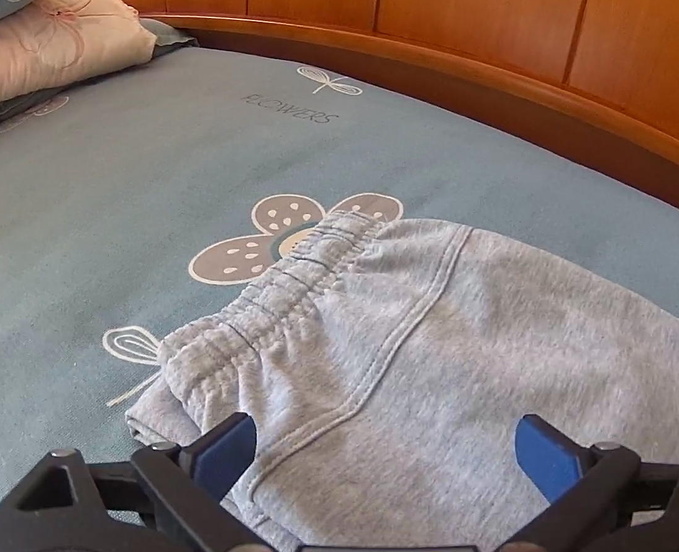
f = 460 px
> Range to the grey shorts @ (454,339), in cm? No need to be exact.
22 centimeters
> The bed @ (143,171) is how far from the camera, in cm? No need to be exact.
41 centimeters
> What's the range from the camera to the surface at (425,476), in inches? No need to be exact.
7 inches
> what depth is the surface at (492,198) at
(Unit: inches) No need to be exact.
15 inches
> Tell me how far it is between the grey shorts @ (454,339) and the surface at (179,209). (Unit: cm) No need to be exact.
25 centimeters
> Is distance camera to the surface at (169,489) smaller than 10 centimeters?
yes
